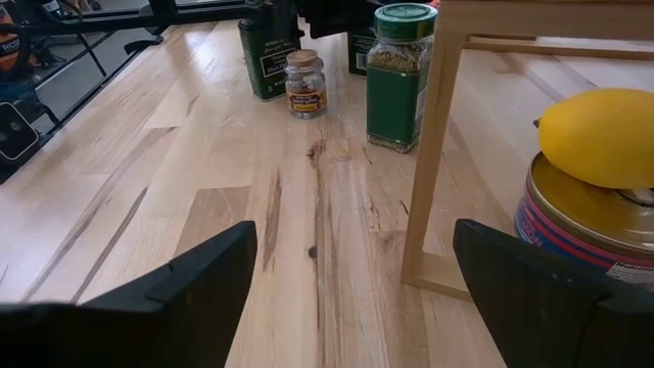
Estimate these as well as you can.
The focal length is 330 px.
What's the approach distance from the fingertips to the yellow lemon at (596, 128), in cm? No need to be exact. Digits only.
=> 7
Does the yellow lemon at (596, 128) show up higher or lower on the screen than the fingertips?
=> higher
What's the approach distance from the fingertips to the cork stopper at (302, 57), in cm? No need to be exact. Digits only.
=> 24
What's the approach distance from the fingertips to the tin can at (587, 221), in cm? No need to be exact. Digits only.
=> 5
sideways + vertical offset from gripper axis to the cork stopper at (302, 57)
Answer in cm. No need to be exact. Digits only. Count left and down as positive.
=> (3, -6)
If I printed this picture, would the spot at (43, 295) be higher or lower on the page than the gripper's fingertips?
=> lower
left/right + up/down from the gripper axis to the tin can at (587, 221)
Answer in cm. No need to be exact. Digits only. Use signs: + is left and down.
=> (-12, 2)
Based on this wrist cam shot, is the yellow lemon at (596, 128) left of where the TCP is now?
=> no
